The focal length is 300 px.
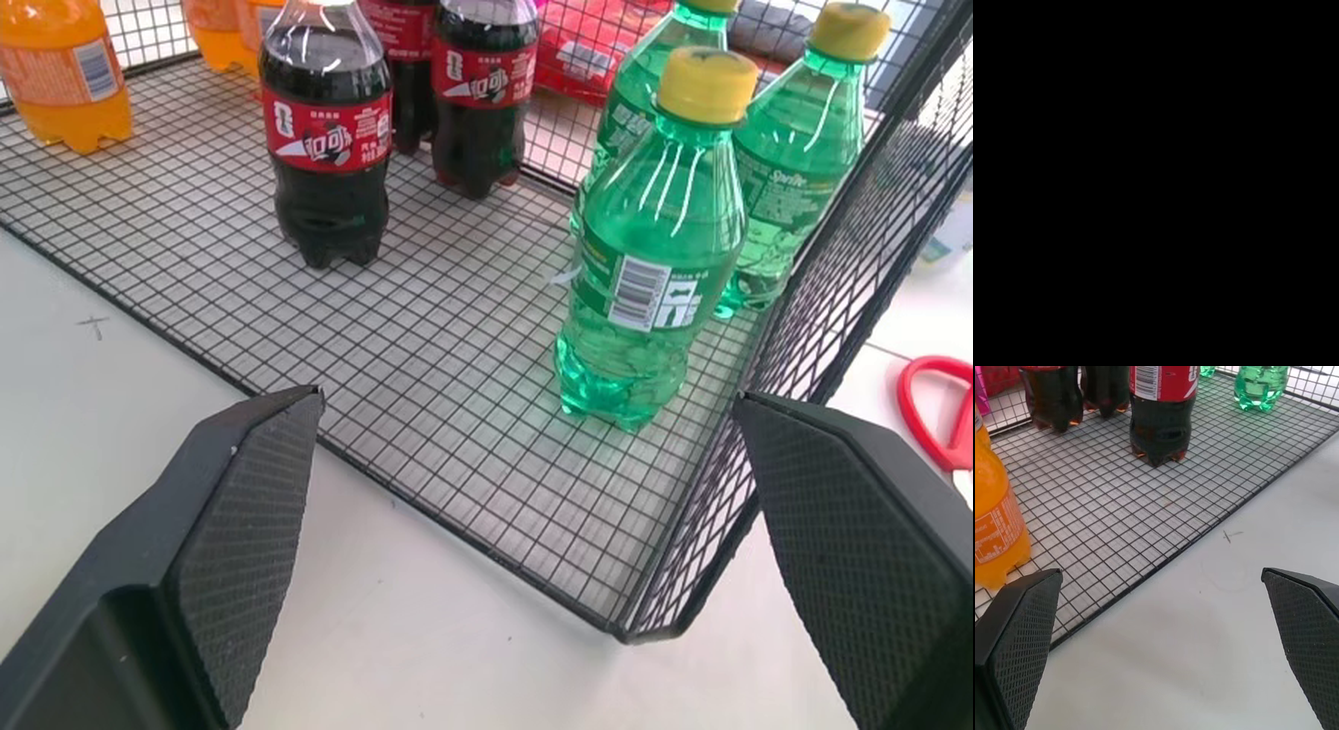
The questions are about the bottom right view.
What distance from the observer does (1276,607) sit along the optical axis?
0.326ft

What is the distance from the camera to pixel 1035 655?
0.249ft

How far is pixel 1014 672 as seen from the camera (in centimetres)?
6.4

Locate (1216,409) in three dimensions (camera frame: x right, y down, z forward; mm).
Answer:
(75, -177, 388)

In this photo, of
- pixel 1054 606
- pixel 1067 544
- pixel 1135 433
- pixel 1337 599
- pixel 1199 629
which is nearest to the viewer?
pixel 1337 599

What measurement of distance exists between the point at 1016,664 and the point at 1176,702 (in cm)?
11.6

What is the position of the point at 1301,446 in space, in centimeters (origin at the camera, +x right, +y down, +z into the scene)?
(15.6, -11.0, 33.6)

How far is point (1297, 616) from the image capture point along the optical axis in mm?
86

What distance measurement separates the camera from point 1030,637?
0.073m

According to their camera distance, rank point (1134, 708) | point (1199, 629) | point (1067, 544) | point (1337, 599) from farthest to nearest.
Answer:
point (1067, 544) > point (1199, 629) > point (1134, 708) > point (1337, 599)

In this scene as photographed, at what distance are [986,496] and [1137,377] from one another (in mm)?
162

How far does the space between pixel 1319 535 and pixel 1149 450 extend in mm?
164

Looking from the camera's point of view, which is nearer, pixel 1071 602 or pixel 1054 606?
pixel 1054 606

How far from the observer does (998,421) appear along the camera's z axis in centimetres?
33.8

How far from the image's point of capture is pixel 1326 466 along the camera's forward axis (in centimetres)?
31.3

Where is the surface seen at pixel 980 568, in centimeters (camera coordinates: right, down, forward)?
(-11.0, 1.3, 17.8)

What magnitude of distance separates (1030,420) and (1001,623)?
1.161 ft

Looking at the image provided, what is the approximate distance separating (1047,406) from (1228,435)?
0.200 meters

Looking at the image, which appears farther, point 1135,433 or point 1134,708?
point 1135,433

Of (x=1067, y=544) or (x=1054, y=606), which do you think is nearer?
(x=1054, y=606)

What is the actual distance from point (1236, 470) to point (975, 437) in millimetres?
231

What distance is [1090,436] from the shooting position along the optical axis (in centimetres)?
33.5

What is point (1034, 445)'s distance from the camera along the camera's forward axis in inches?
12.60
